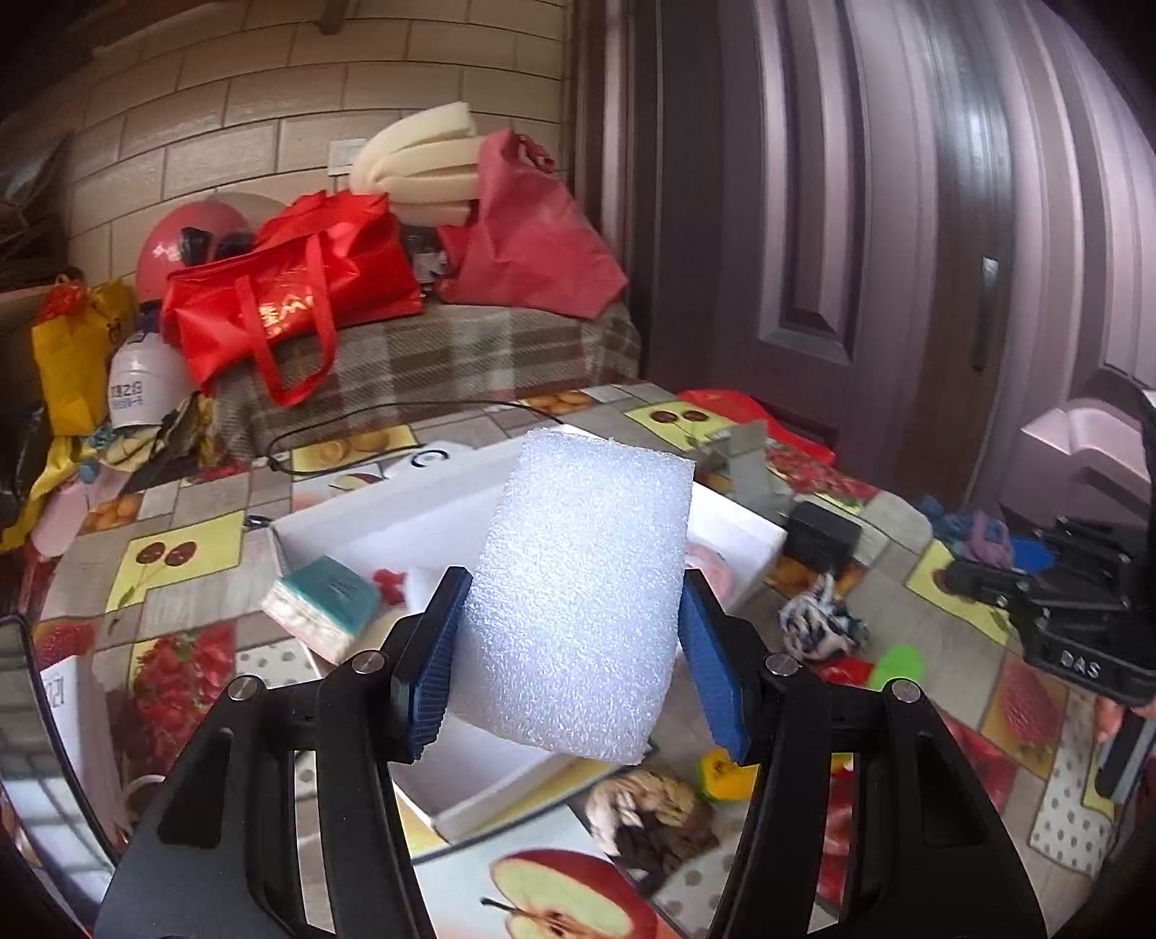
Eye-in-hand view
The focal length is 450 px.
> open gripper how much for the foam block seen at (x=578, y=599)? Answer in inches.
2 inches
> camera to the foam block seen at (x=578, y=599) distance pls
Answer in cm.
10 centimetres
